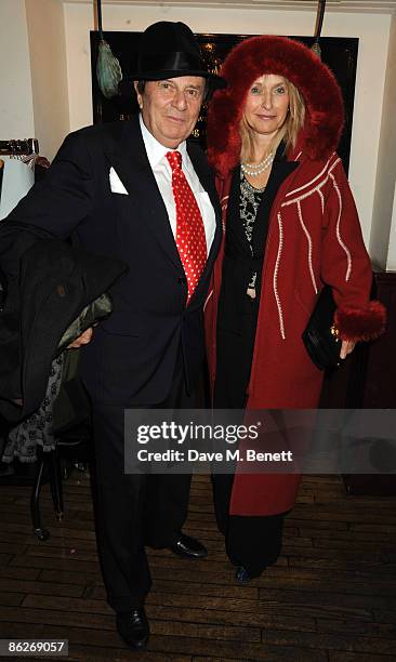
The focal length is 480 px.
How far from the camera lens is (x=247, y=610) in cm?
191

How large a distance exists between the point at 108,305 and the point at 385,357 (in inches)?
66.0

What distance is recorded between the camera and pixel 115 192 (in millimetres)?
1445

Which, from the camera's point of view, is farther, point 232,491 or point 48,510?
point 48,510

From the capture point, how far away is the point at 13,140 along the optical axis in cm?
225

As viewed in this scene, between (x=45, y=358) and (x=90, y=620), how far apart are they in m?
1.22

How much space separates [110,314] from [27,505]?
1559 mm

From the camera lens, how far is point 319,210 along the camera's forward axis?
1.67 m

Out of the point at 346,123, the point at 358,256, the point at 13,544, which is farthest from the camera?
the point at 346,123

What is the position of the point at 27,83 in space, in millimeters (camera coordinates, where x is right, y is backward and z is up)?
(-802, -2279, 1164)

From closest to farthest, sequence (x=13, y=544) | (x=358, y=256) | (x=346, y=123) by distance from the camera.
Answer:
1. (x=358, y=256)
2. (x=13, y=544)
3. (x=346, y=123)

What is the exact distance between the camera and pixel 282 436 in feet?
6.42

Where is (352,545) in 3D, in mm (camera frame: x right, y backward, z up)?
(728, -2285, -1013)

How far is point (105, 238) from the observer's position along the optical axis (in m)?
1.50

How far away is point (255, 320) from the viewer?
1.78 metres

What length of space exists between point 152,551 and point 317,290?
1409mm

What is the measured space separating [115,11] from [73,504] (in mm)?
2694

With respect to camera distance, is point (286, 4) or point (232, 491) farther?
point (286, 4)

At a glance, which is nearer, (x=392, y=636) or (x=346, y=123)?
(x=392, y=636)

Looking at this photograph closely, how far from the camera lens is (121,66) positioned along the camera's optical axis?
106 inches

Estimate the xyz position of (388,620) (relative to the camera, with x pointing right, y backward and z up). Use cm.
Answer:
(75, -189, -113)

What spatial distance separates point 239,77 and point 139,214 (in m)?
0.60

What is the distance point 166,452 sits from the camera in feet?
6.37
